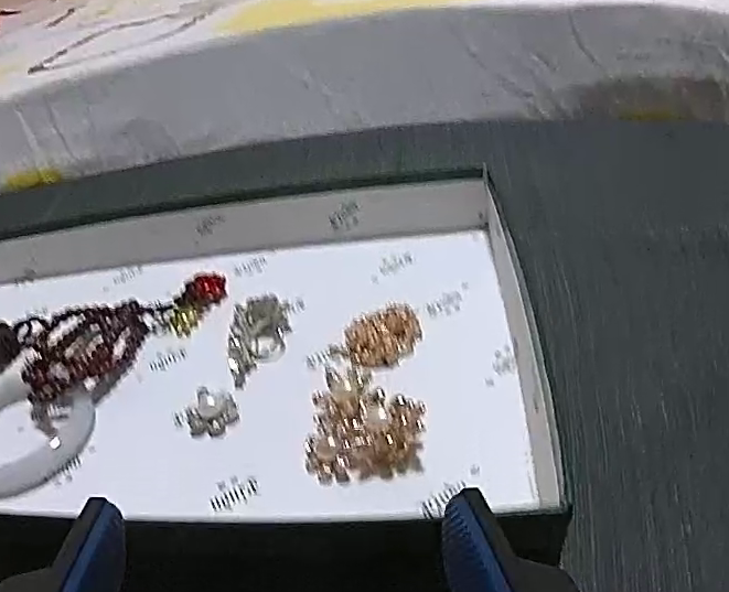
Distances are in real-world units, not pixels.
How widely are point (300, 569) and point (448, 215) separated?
0.667 ft

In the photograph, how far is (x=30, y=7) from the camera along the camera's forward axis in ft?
5.742

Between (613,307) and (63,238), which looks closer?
(613,307)

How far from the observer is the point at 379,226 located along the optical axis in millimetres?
350

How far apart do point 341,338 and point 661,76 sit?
1.298 feet

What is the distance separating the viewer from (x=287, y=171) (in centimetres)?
49.3

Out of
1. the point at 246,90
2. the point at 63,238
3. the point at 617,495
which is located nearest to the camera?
the point at 617,495

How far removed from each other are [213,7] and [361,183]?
0.542m

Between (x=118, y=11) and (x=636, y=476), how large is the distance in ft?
3.443

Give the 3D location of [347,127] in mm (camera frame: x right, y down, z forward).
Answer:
(-12, -141, 554)

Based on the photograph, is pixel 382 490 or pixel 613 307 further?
pixel 613 307

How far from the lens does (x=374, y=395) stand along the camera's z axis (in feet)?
0.752

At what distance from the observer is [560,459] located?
179 millimetres

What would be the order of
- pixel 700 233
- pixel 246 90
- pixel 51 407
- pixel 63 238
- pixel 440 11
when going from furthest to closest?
pixel 246 90
pixel 440 11
pixel 63 238
pixel 700 233
pixel 51 407

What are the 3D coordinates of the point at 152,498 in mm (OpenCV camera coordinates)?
(-75, 72, 226)

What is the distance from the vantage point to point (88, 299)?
0.346 metres

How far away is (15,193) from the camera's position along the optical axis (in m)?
0.582

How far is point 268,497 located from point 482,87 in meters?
0.411

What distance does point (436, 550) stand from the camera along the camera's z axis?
0.174 m

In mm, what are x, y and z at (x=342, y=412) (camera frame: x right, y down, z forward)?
(-7, 40, 233)

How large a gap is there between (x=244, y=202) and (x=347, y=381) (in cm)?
14.7

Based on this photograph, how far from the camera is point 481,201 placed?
33.9 centimetres

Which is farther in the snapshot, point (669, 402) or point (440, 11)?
point (440, 11)
